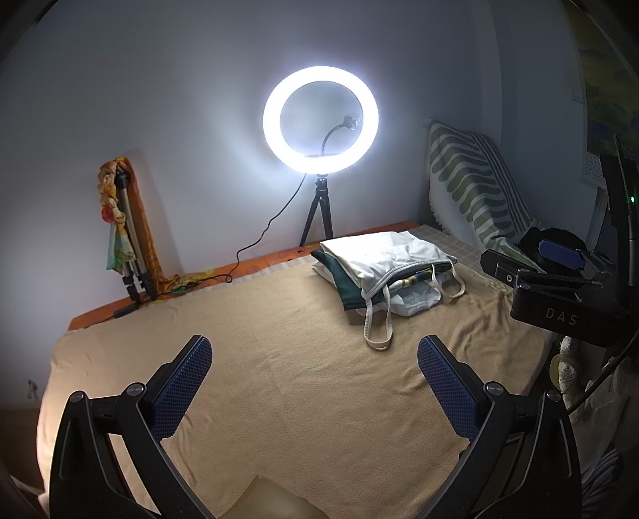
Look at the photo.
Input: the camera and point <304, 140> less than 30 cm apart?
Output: no
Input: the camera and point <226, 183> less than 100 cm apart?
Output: yes
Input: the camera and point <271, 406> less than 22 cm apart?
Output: no
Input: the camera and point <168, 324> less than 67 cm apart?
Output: yes
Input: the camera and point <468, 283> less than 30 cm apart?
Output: no
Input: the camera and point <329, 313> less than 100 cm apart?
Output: yes
